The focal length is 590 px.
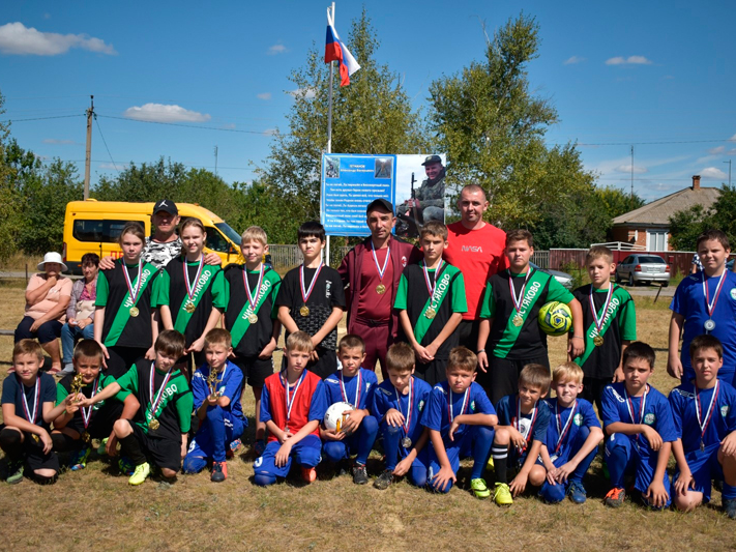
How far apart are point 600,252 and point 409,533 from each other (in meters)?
2.71

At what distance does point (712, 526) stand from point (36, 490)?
4.68 meters

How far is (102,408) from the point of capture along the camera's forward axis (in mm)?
4760

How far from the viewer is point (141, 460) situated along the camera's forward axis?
454 cm

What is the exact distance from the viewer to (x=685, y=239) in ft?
131

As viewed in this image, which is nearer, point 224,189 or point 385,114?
point 385,114

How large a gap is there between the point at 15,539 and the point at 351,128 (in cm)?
2038

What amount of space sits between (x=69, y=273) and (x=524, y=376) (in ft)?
66.0

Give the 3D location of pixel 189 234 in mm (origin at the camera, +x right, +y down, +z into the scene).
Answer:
(-1484, -345, 4947)

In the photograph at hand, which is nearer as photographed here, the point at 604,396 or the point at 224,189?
the point at 604,396

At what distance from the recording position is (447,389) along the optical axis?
179 inches

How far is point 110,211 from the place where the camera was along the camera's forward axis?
19539mm

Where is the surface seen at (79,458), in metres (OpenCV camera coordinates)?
(-2.34, 1.47, 4.80)

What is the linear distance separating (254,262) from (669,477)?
364cm

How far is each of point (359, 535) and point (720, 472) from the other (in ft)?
8.51

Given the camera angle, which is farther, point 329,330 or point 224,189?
point 224,189

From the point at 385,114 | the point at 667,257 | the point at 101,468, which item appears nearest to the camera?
the point at 101,468

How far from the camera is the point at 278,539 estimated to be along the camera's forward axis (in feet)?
12.0

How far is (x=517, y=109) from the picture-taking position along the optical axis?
32555 mm

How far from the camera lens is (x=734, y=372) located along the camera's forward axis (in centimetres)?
479

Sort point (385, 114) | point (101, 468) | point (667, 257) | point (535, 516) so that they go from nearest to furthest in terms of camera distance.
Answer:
point (535, 516), point (101, 468), point (385, 114), point (667, 257)

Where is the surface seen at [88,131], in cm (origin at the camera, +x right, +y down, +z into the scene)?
(-1389, -720, 2950)

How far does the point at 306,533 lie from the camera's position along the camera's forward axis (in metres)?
3.75
